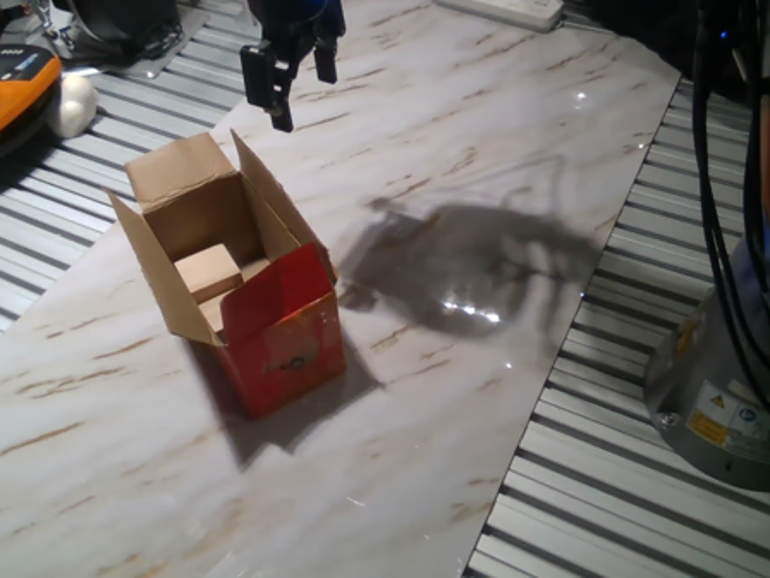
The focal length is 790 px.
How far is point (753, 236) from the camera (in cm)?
56.0
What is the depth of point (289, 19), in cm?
72.1
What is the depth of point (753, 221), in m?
0.550
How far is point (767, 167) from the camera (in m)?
0.517
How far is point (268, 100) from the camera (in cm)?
74.8
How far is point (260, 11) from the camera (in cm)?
72.2
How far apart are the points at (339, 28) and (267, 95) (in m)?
0.134
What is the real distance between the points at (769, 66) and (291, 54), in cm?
43.3
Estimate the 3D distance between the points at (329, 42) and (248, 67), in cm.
10.8
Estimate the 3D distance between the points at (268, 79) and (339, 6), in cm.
13.2
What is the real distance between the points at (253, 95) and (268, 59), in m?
0.046
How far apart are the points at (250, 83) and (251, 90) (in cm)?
0.8
